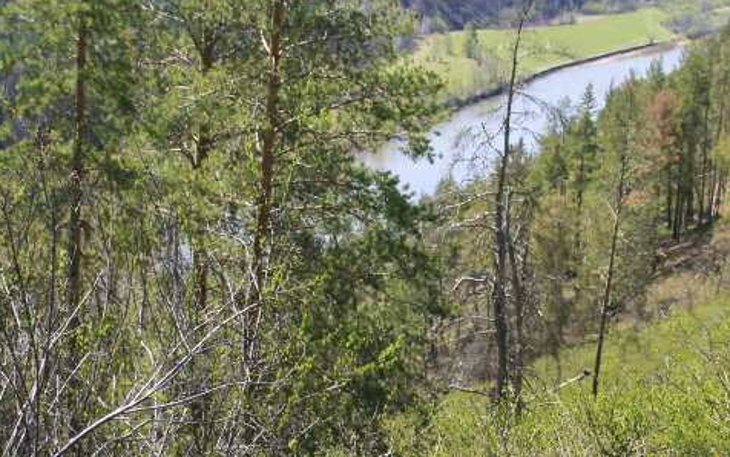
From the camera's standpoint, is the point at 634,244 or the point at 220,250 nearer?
the point at 220,250

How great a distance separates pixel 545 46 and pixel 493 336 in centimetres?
536

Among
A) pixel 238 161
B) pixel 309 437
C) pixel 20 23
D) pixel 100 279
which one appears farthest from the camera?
pixel 20 23

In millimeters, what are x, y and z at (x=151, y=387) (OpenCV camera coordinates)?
(-796, 604, 2839)

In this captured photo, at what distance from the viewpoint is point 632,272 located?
27.3 metres

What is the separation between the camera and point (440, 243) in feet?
48.0

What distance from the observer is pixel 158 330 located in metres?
3.98

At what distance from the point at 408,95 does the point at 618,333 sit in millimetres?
17369

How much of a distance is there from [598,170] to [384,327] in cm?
2667

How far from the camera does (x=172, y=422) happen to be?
2995 millimetres

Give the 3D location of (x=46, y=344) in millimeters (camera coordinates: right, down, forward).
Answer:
(-1136, 424, 2767)

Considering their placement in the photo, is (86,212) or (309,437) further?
(86,212)

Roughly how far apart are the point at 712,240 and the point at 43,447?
41853 millimetres

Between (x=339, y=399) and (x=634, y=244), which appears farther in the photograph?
(x=634, y=244)

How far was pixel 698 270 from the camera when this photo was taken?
3429 centimetres

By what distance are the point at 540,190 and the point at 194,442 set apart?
9.94 m

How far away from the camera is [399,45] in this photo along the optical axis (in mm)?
12360

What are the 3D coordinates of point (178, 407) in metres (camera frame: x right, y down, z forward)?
(-0.81, 0.80, 3.31)

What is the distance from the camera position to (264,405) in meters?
3.92

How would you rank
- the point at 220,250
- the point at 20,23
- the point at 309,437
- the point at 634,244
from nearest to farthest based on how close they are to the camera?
1. the point at 220,250
2. the point at 309,437
3. the point at 20,23
4. the point at 634,244

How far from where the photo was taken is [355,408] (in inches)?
401

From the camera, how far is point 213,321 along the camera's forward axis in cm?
410

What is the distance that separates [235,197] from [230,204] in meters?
1.24
